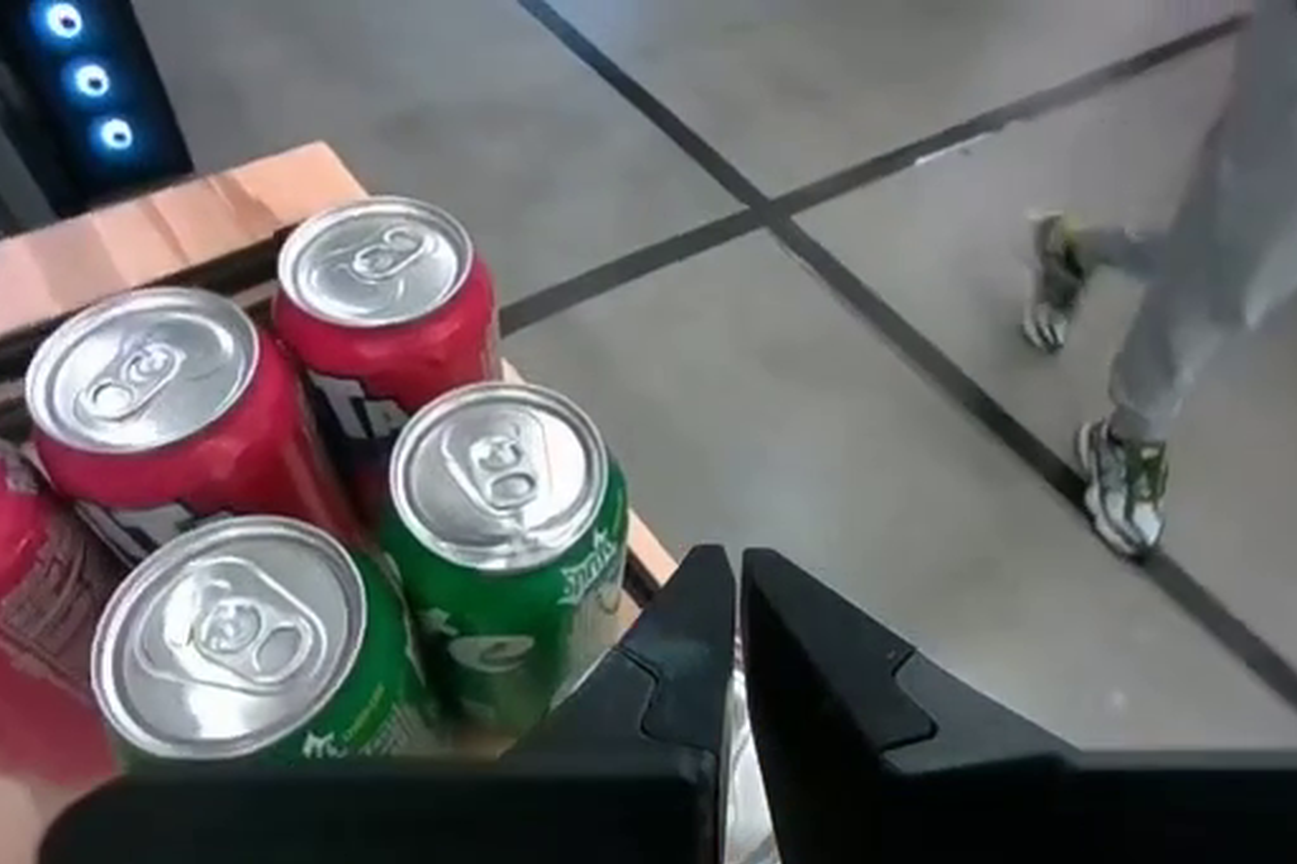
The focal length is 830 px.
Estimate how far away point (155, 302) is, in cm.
22.1
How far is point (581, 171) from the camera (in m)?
2.026
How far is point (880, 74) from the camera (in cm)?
240.0
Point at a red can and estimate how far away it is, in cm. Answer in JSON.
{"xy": [176, 442], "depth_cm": 19.9}
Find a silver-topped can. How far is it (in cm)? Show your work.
Position in the image: (507, 518)
Edges: (406, 592), (626, 508)
Apparent size = sqrt((626 - 406)**2 + (592 - 508)**2) = 235 px
True size ~ 5.7 cm
Distance from the camera = focal length * true size / apparent size = 830 * 5.7 / 235 = 20.1 cm
